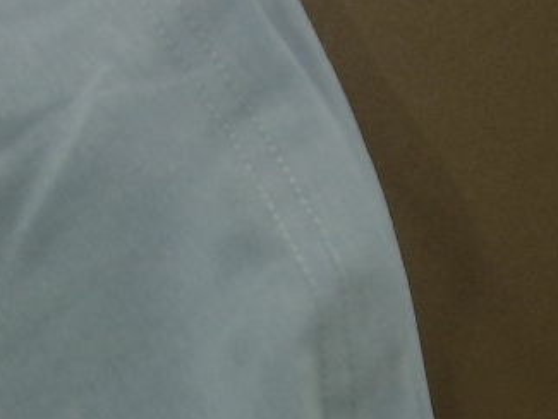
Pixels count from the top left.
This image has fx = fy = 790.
In this image, the depth of the stitched hem at (318, 270) is roughly 169 mm.
The depth of pixel (395, 115) is 182 mm.
Seen from the camera, pixel (258, 11) lies at a depth of 182 mm.
The photo places pixel (126, 409) at a depth of 165 mm.
